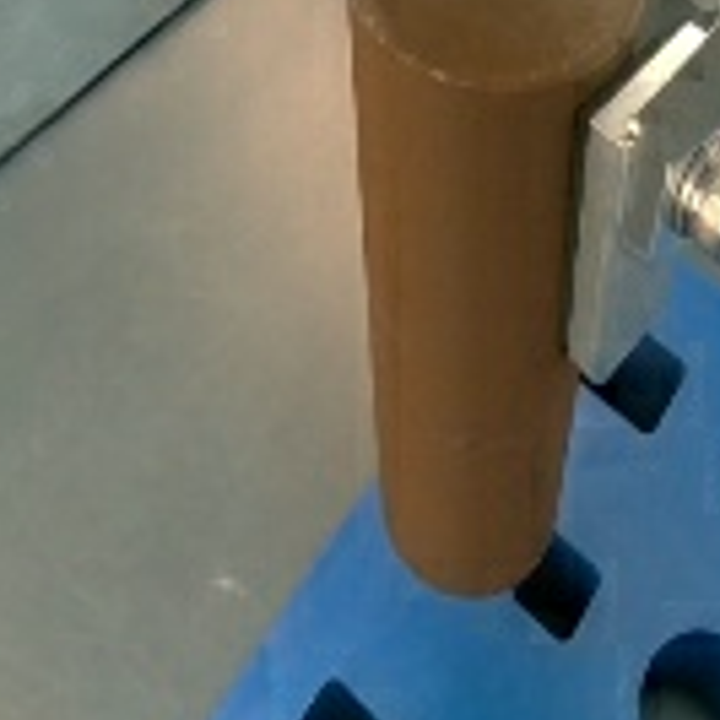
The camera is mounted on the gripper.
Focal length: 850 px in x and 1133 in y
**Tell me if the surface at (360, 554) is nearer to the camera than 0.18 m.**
no

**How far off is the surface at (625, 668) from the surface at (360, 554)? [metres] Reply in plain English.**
Between the surface at (360, 554) and the surface at (625, 668), the distance is 0.090 m.

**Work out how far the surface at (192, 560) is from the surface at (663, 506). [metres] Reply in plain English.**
Measured in 3D, the distance from the surface at (192, 560) to the surface at (663, 506) is 0.182 m.

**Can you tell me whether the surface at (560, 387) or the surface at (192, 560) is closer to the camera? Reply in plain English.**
Comparing the surface at (560, 387) and the surface at (192, 560), the smaller distance from the camera belongs to the surface at (560, 387).

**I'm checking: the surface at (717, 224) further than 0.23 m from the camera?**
no

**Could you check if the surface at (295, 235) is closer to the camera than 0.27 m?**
no

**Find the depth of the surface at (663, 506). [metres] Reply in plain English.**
The distance between the camera and the surface at (663, 506) comes out to 0.275 m.

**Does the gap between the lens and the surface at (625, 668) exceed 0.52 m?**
no

